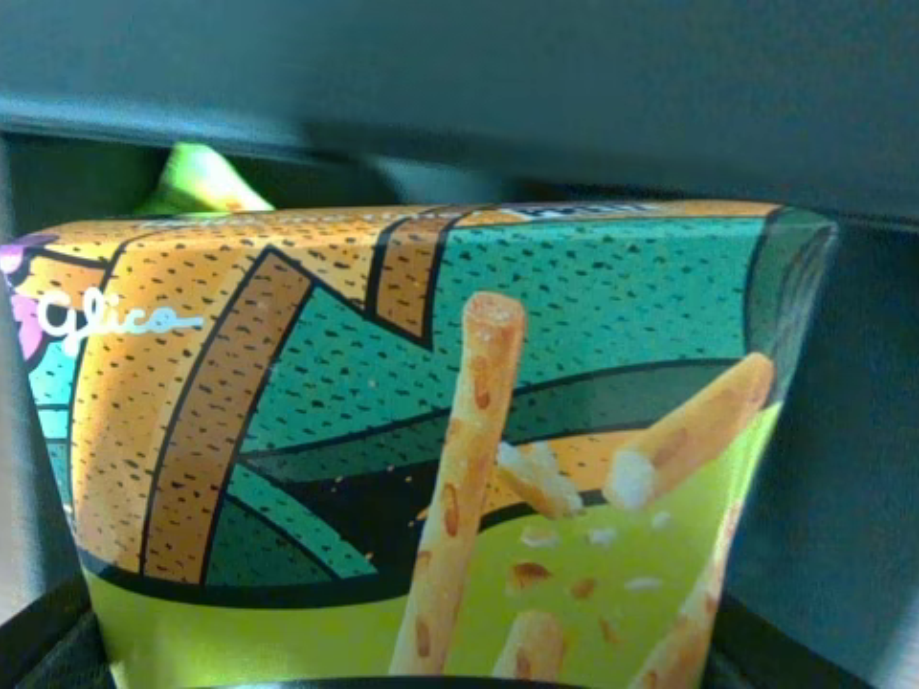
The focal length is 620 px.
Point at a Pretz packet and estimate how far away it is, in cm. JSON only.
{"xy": [406, 414], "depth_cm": 6.1}
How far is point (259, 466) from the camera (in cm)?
6.2
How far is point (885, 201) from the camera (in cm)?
9.1
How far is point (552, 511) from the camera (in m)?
0.062
